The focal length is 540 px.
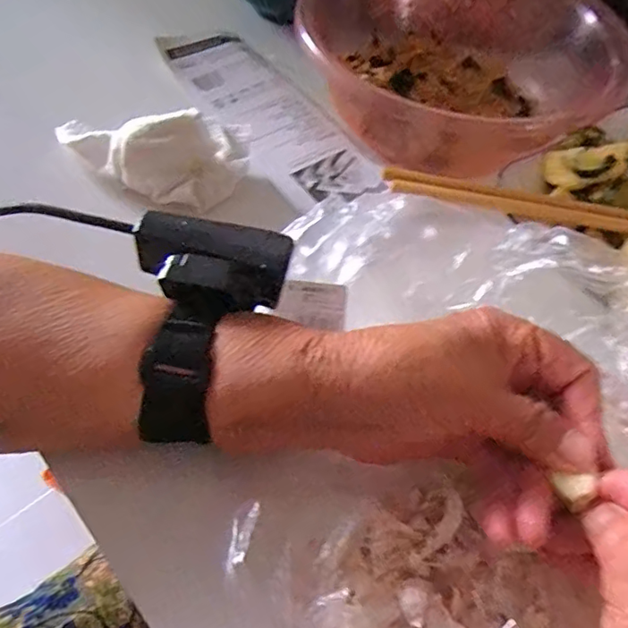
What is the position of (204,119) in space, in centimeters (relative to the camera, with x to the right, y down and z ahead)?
(-6.9, -12.3, 34.2)

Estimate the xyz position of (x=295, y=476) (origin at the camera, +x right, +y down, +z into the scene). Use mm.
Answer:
(-8, 75, 248)

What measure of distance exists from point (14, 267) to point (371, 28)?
330 mm

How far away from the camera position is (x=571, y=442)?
21.2 cm

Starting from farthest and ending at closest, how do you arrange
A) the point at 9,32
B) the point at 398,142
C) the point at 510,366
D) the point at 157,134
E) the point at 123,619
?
1. the point at 9,32
2. the point at 123,619
3. the point at 398,142
4. the point at 157,134
5. the point at 510,366

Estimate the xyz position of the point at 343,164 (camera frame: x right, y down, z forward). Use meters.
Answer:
(0.020, -0.105, 0.378)

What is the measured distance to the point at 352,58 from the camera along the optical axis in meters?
0.41

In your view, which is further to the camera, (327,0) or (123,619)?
(123,619)

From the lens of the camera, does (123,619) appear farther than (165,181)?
Yes

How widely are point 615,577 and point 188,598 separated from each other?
16.6cm

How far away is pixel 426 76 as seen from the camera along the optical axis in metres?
0.43

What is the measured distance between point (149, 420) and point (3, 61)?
19.96 inches

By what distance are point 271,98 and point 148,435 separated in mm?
282

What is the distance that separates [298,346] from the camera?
0.22 meters

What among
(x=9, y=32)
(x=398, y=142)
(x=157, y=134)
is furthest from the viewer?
(x=9, y=32)

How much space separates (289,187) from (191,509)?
0.726ft

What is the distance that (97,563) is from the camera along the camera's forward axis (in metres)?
0.47

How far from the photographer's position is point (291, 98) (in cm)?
41.2

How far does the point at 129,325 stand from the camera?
0.22 meters

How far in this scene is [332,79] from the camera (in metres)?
0.38

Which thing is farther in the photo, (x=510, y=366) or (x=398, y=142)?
(x=398, y=142)

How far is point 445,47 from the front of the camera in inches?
17.85

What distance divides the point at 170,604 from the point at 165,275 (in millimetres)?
140
